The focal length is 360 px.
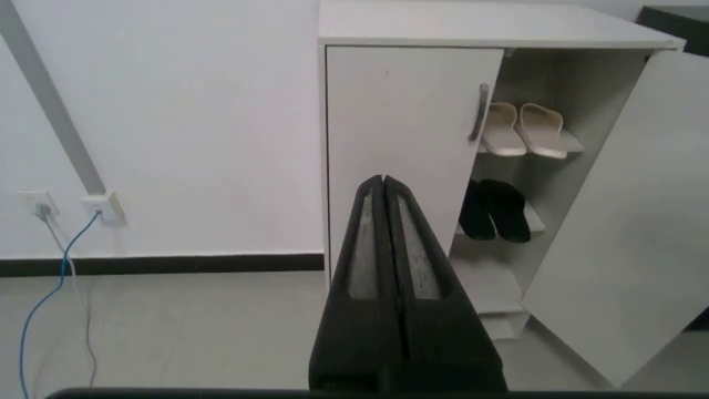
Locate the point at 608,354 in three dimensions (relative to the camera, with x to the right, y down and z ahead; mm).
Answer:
(490, 285, 695)

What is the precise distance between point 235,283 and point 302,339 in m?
0.262

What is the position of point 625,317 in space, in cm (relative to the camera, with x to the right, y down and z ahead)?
(48.3, 19.9, 64.4)

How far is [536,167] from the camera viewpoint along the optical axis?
797 millimetres

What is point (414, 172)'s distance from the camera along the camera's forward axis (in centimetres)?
56.0

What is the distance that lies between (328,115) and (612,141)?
44.0 cm

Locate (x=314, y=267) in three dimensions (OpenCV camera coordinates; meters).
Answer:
(-0.112, 0.179, 1.052)

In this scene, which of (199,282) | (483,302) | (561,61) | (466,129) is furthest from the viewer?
(199,282)

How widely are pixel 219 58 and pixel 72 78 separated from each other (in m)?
0.288

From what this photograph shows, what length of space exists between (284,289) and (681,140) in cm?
88.4

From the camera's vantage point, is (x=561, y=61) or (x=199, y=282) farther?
(x=199, y=282)

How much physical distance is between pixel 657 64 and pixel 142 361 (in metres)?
1.136

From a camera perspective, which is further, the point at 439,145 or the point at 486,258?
the point at 486,258

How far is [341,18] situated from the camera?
0.491 m

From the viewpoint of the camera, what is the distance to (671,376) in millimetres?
883

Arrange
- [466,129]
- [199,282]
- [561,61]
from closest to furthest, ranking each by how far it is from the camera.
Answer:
[466,129] → [561,61] → [199,282]

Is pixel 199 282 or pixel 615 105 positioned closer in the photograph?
pixel 615 105

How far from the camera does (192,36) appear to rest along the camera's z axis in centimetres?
66.5

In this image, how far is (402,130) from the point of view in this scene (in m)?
0.512

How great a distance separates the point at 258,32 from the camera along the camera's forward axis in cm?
66.9

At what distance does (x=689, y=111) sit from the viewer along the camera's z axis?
0.476m

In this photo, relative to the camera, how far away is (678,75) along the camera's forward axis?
47.3 cm

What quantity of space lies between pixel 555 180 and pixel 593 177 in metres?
0.125
